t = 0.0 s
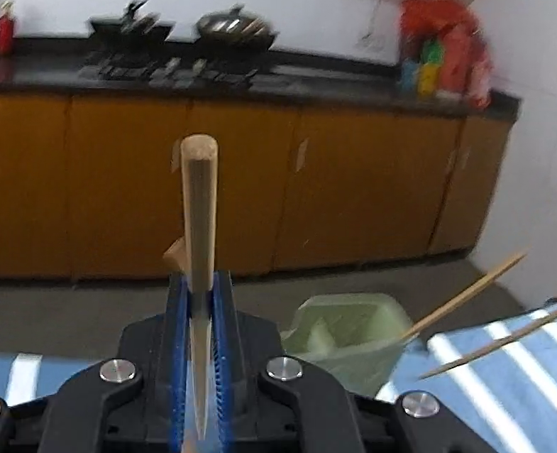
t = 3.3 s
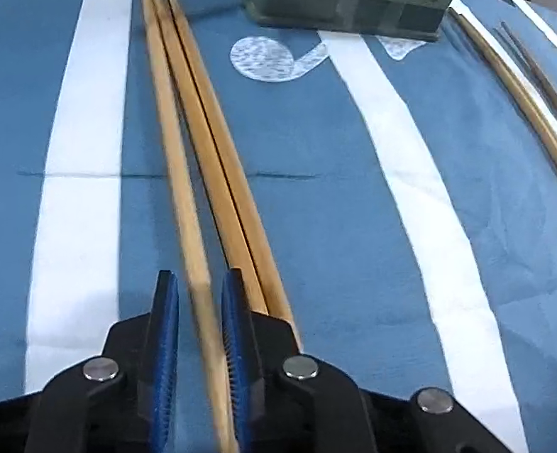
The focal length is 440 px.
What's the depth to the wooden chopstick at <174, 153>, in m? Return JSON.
{"answer_m": 0.15}

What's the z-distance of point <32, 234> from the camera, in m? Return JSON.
{"answer_m": 0.13}

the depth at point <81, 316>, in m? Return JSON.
{"answer_m": 0.12}

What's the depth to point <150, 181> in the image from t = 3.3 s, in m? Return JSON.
{"answer_m": 0.15}

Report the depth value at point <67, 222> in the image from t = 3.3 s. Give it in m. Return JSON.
{"answer_m": 0.13}

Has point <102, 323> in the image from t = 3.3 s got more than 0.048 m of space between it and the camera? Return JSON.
{"answer": true}

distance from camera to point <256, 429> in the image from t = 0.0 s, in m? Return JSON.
{"answer_m": 0.08}

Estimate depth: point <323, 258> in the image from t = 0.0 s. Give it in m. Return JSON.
{"answer_m": 1.81}

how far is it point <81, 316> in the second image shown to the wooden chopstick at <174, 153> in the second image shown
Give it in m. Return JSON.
{"answer_m": 0.07}

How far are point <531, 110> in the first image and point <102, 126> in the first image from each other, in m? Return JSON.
{"answer_m": 1.86}

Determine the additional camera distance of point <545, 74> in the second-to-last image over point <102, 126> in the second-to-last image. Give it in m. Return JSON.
{"answer_m": 0.45}

